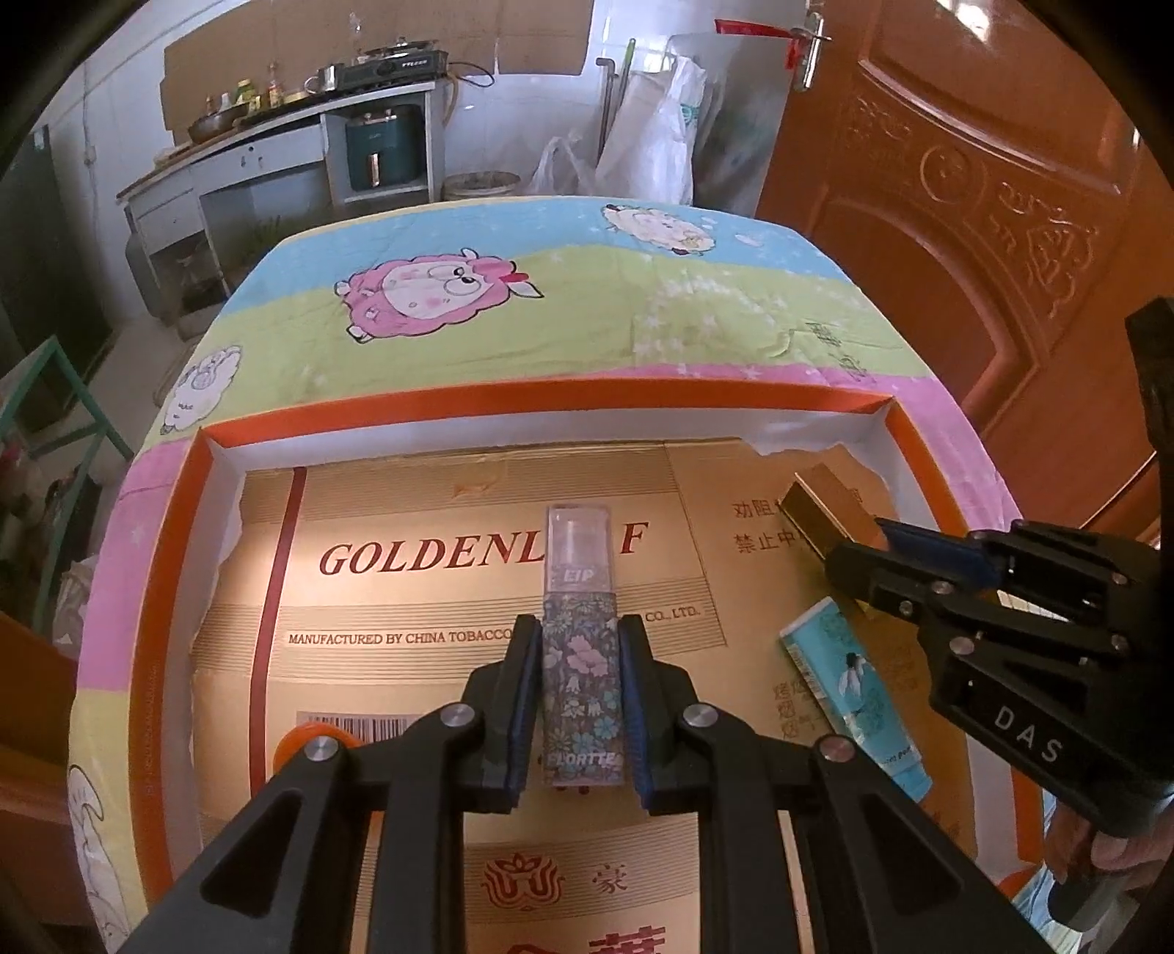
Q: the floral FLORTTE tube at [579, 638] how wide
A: 18 mm
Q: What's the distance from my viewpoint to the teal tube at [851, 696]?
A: 112 mm
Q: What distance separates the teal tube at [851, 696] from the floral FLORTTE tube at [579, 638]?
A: 88 mm
